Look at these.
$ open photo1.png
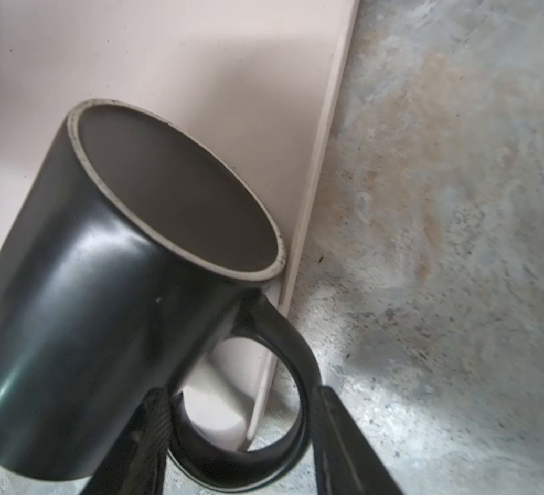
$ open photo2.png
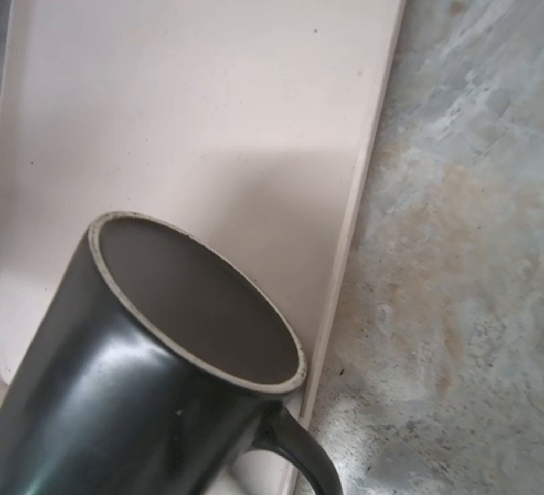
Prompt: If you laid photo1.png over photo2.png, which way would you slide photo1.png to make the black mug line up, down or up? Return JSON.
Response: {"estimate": "down"}

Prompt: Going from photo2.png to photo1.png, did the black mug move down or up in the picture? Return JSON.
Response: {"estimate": "up"}

